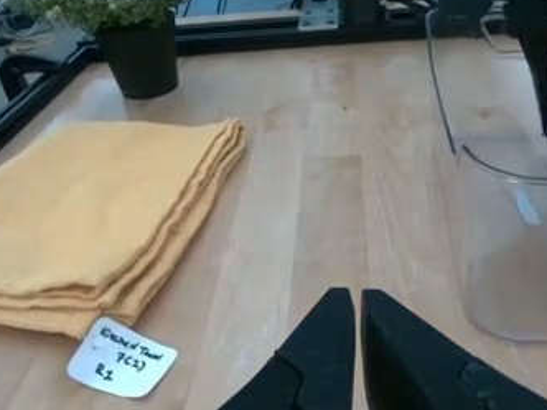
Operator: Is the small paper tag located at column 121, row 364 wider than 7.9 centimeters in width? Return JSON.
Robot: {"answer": false}
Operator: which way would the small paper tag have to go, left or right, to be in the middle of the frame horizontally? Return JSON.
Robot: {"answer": "right"}
